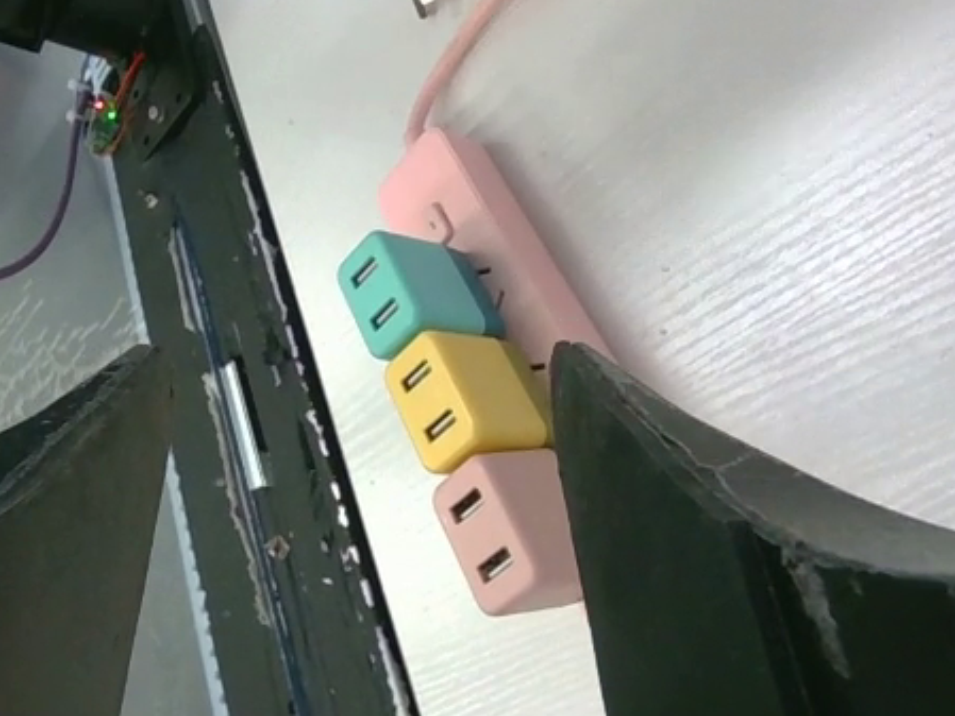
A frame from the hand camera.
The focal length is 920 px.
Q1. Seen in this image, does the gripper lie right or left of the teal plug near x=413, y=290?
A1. left

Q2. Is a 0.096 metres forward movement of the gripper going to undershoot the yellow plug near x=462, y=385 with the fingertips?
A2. no

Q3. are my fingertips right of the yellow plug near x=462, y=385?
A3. no

